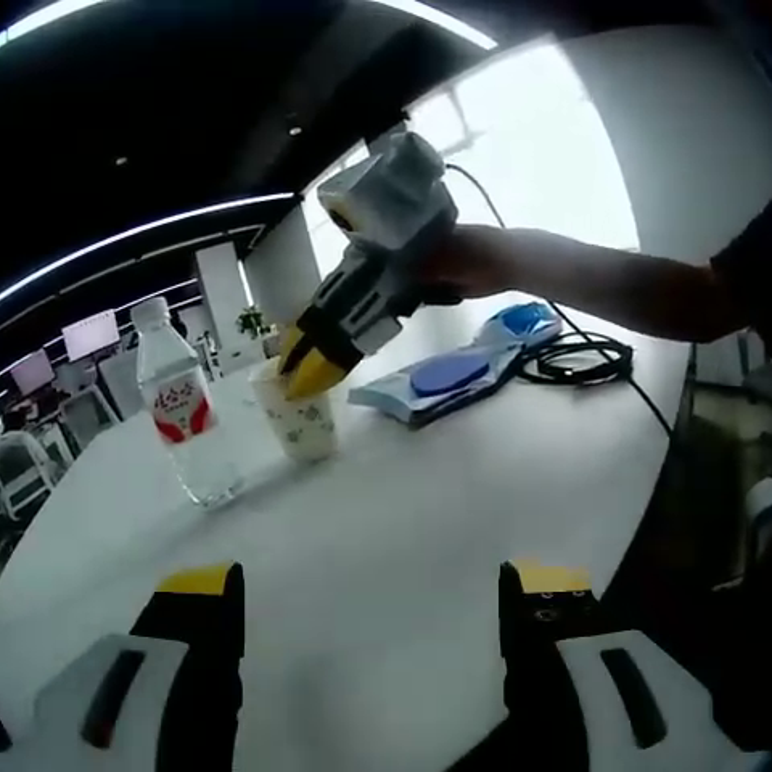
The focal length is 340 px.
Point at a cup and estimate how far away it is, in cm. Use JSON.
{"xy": [301, 422], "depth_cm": 27.3}
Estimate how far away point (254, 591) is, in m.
0.158
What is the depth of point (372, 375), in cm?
53.2
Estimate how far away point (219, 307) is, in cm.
527.3
